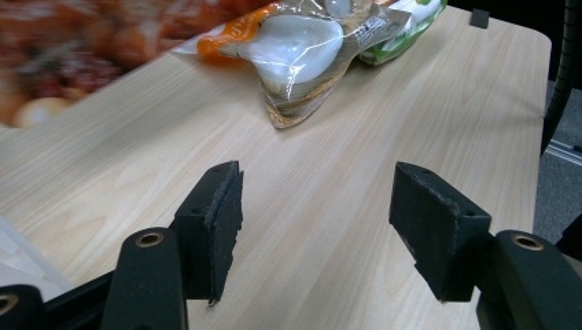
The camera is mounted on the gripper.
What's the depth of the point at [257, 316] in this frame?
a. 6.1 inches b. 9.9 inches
a. 6.1 inches
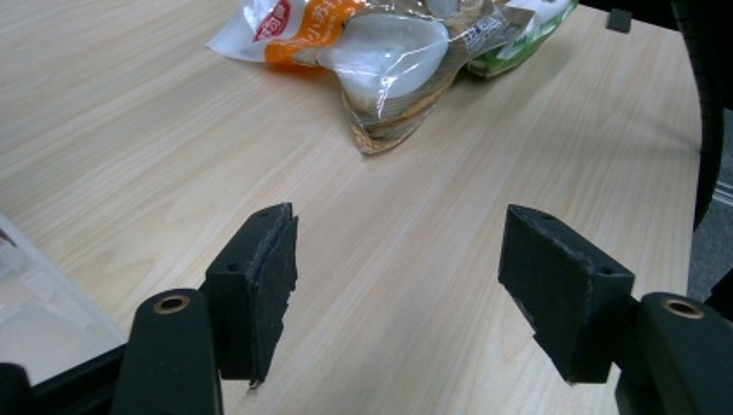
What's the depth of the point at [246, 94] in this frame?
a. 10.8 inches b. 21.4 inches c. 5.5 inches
a. 10.8 inches
